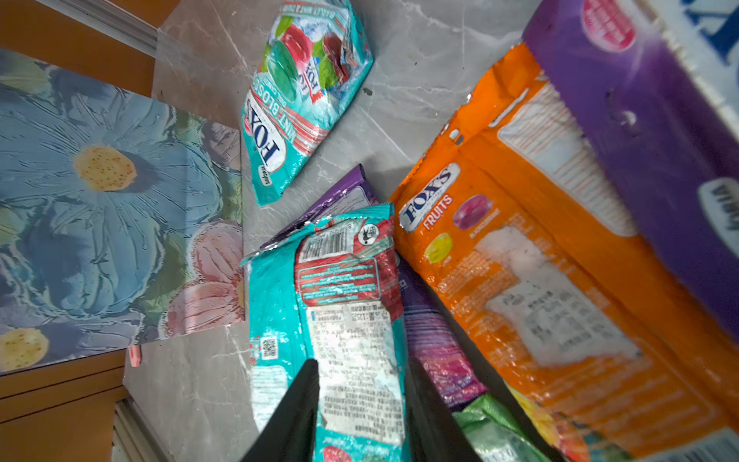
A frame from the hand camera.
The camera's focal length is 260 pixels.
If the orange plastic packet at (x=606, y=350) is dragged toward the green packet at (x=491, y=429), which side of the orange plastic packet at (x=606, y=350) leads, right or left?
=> left
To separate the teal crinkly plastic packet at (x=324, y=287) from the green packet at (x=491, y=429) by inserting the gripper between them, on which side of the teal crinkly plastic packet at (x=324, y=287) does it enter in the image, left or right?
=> right
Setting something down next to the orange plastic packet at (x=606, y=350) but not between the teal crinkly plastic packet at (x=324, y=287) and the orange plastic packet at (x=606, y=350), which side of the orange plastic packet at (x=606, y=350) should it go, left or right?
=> right
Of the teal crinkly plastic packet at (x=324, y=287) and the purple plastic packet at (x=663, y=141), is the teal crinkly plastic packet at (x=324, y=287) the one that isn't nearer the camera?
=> yes
